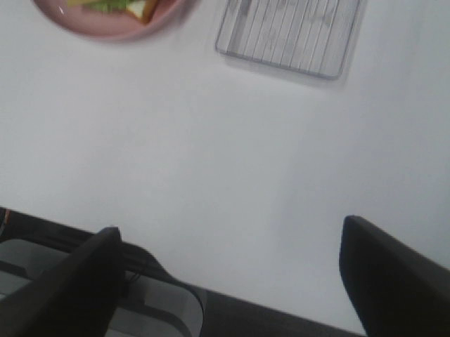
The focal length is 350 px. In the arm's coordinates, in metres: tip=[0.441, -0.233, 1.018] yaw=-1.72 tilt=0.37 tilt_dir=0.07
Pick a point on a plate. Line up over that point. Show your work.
Plate: at (111, 26)
Spot straight below the gripper: (238, 182)
Error right in the image: about -0.149 m
Error up in the image: about 0.179 m
Image right, in the arm's axes = (cos(yaw), sin(yaw)) = (cos(-1.72), sin(-1.72)) = (-0.149, -0.989)
Image up, in the arm's axes = (-sin(yaw), cos(yaw)) = (0.989, -0.149)
Move = error right * image right + error up * image up = -0.149 * (-0.149, -0.989) + 0.179 * (0.989, -0.149) = (0.199, 0.121) m
Goal = tip + move = (0.441, -0.233) + (0.199, 0.121) = (0.640, -0.112) m
Distance to move = sqrt(0.199^2 + 0.121^2) = 0.233 m
Lined up already (within 0.02 m)? 0.233 >= 0.02, so no
